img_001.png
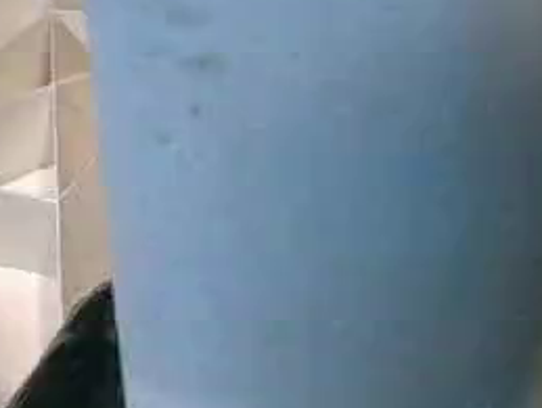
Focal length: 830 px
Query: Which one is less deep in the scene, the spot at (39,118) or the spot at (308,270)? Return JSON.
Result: {"result": "spot at (308,270)"}
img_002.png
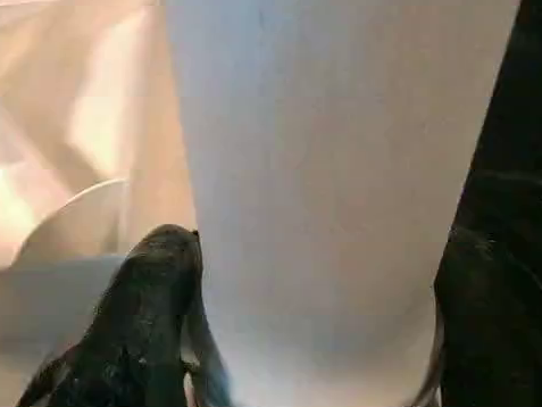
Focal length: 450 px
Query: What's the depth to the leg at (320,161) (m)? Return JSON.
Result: {"result_m": 0.049}
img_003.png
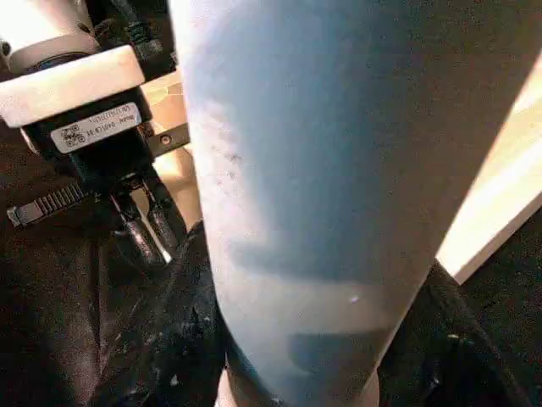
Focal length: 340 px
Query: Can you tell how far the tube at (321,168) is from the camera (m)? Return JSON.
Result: {"result_m": 0.045}
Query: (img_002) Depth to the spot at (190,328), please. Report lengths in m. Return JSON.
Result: {"result_m": 0.081}
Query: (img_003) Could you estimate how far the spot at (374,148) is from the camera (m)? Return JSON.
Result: {"result_m": 0.043}
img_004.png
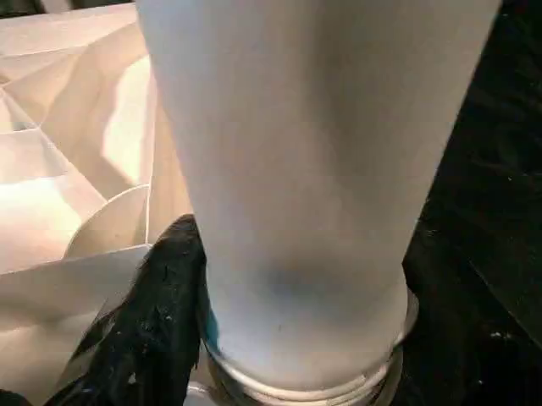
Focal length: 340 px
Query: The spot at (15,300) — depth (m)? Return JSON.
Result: {"result_m": 0.154}
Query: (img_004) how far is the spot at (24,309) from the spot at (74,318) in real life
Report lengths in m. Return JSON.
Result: {"result_m": 0.022}
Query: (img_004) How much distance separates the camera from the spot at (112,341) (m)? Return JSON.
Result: {"result_m": 0.063}
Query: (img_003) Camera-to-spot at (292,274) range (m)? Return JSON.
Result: {"result_m": 0.057}
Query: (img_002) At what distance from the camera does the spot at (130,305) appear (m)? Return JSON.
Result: {"result_m": 0.073}
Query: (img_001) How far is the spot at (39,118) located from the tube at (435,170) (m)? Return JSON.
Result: {"result_m": 0.363}
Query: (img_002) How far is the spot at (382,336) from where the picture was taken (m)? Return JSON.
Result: {"result_m": 0.067}
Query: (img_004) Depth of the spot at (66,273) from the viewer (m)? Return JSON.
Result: {"result_m": 0.151}
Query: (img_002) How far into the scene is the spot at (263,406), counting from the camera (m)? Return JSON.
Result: {"result_m": 0.075}
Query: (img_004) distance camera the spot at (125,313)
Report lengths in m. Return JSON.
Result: {"result_m": 0.068}
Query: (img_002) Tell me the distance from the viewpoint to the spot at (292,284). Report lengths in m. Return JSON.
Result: {"result_m": 0.060}
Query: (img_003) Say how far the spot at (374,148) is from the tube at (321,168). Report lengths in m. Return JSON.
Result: {"result_m": 0.007}
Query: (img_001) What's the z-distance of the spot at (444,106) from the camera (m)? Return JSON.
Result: {"result_m": 0.045}
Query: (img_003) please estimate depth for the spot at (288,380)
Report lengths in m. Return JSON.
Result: {"result_m": 0.076}
